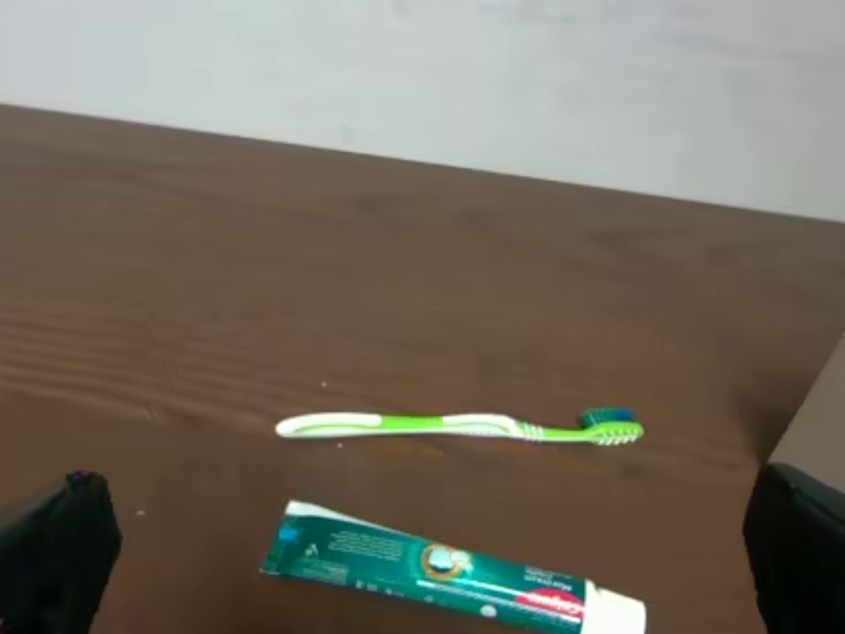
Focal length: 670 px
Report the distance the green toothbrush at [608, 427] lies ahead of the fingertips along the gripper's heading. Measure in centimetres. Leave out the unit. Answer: 20.5
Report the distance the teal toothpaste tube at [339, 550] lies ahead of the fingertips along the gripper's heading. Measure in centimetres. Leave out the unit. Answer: 11.3
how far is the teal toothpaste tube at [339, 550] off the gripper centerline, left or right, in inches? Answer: left 1.2
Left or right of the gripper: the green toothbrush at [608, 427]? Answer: right
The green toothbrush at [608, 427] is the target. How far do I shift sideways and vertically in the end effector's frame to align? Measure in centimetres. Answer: right 10.1, then down 15.7
